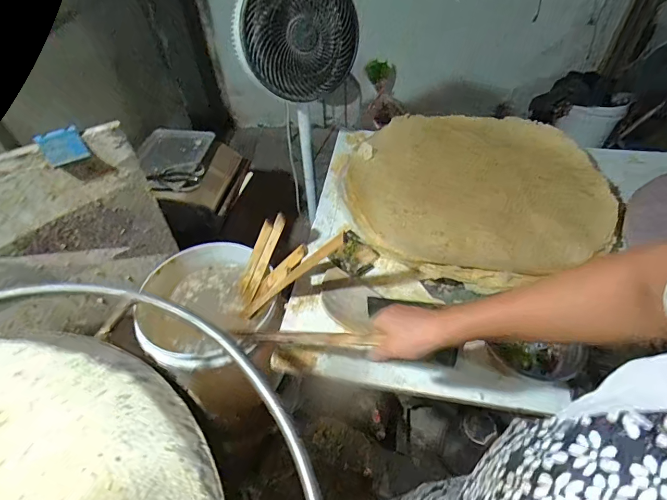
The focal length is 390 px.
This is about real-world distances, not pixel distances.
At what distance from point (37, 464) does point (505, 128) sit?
1.180 m

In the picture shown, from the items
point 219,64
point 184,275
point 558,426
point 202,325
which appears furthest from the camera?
point 219,64

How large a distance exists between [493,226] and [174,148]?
1134 mm

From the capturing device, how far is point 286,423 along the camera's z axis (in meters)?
0.479

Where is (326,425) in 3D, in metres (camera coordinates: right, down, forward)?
(-0.019, 0.467, 1.043)

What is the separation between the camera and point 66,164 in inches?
28.76

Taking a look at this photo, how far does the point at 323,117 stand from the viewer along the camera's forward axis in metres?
2.350

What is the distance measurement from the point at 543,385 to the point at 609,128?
1855 millimetres

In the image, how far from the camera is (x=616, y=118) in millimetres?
1885

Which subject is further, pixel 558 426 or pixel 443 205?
pixel 443 205

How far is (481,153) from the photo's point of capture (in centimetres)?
104.3

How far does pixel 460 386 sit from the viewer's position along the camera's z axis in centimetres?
65.6

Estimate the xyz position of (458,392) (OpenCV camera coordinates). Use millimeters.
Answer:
(208, 236, 650)

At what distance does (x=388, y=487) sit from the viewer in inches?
44.58

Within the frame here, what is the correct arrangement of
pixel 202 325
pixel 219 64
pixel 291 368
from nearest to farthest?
pixel 202 325 < pixel 291 368 < pixel 219 64

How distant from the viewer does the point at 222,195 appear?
4.530ft

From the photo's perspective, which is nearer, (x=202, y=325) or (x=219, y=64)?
(x=202, y=325)

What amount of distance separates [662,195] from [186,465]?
1.154 m

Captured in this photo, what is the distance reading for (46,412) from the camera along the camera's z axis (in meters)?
0.461

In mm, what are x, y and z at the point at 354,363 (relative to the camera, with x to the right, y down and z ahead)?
(36, 197, 680)

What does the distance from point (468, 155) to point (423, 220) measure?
0.290 m

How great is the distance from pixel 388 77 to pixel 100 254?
1.728 m

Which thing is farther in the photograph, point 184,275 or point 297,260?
point 184,275
